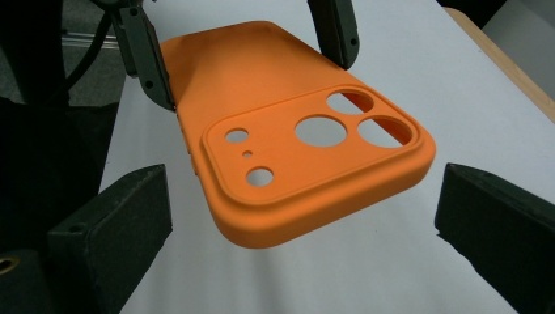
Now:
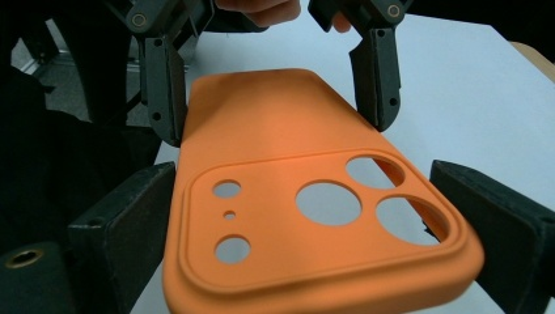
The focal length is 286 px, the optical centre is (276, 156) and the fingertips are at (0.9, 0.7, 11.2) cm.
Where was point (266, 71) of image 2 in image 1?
[224, 27]
